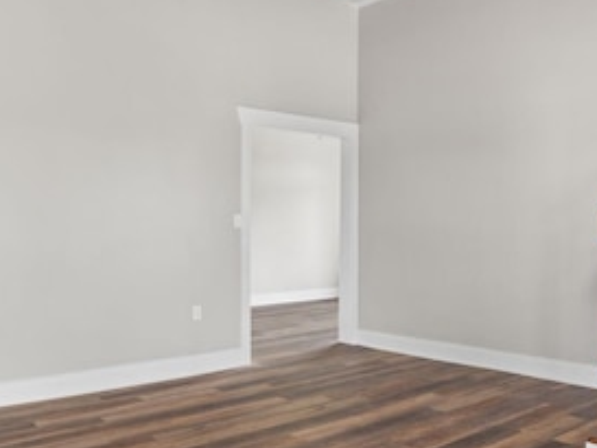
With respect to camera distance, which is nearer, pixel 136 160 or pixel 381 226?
pixel 136 160

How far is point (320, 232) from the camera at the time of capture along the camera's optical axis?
1015 cm

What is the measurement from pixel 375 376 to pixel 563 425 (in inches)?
62.6

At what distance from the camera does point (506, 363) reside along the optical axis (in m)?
4.87

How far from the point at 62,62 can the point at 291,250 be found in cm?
568

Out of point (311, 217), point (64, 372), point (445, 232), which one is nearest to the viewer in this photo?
point (64, 372)

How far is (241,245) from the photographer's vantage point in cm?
543

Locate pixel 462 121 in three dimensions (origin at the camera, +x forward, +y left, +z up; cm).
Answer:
(534, -141, 87)

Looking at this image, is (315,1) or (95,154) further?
(315,1)

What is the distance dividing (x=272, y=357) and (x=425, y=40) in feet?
10.3

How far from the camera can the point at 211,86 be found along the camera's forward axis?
527cm

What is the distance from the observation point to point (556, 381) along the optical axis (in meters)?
4.50

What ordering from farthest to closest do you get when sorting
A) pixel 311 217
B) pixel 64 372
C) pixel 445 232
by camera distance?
1. pixel 311 217
2. pixel 445 232
3. pixel 64 372

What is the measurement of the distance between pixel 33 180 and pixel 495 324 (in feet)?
11.7

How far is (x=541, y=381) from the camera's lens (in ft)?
14.9

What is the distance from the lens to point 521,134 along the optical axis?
4892 millimetres

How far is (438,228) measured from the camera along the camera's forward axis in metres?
5.51

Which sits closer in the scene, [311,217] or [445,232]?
[445,232]

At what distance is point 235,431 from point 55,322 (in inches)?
64.5

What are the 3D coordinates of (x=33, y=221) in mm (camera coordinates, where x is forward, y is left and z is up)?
(4417, 1752, 13)

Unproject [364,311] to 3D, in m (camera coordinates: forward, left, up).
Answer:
(6.18, -0.66, -0.85)

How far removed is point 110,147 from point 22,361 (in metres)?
1.58

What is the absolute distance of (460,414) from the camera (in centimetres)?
382
